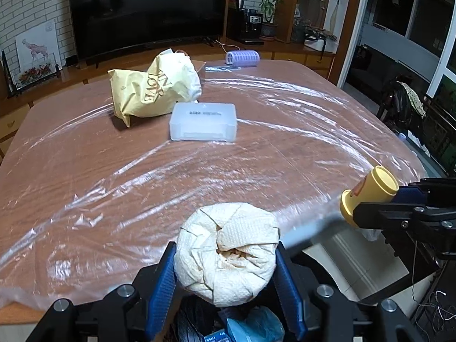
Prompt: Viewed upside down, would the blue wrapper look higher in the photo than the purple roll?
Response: Yes.

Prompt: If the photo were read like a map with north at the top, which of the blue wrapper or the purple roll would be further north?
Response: The purple roll.

